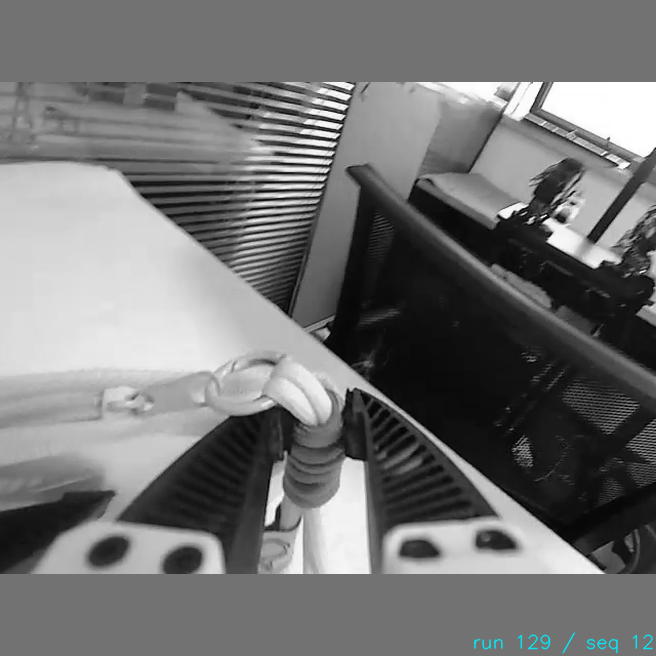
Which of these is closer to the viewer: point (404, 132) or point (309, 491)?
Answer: Point (309, 491).
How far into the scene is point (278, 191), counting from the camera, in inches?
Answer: 47.4in.
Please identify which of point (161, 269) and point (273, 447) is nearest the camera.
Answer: Point (273, 447).
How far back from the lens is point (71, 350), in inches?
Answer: 16.0in.
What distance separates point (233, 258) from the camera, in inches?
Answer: 48.1in.
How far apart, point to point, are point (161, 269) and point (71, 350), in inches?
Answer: 6.9in.
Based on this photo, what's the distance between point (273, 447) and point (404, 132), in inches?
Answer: 57.0in.
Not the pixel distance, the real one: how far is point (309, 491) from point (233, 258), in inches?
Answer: 45.0in.
